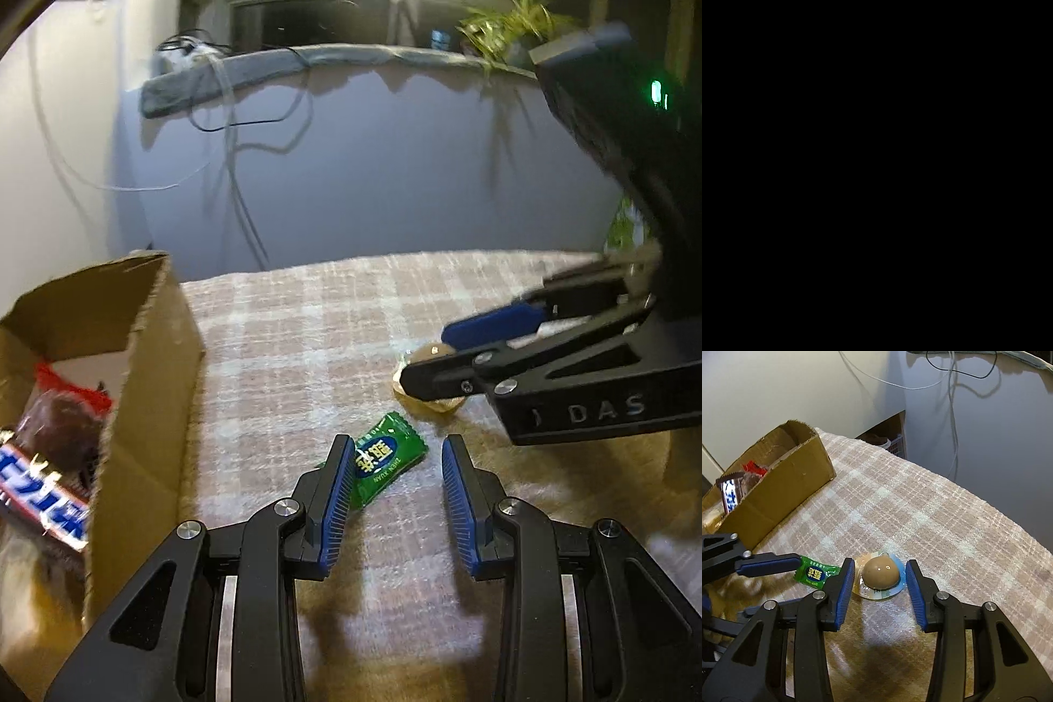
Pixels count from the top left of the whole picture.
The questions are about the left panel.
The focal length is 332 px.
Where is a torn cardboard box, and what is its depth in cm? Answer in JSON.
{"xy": [152, 378], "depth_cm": 10.2}
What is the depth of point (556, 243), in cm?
76.6
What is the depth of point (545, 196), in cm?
65.3
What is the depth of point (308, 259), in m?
0.643
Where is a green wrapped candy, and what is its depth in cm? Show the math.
Location: (387, 465)
Edges: (358, 438), (393, 481)
Span in the image = sqrt((393 - 358)**2 + (481 - 438)**2) = 55 px
Actual span ~ 2.4 cm
Distance = focal length * actual span / span in the image = 332 * 2.4 / 55 = 14.5 cm
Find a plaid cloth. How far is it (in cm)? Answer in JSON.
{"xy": [308, 345], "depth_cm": 18.0}
